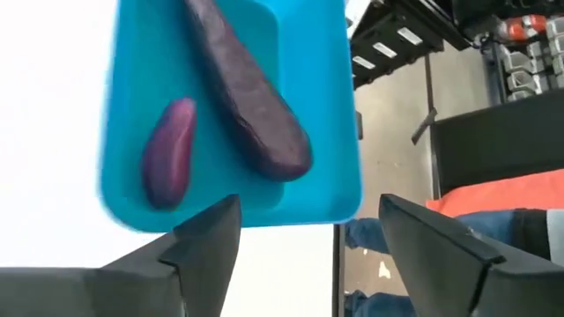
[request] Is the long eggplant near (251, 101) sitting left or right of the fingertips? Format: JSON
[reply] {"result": "left"}
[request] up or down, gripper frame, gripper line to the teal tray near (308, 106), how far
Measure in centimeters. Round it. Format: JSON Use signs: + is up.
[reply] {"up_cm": 2}
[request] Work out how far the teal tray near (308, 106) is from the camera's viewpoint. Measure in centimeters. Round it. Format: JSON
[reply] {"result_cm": 20}
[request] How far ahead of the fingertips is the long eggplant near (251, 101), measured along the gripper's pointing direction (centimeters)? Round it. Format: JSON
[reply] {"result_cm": 7}
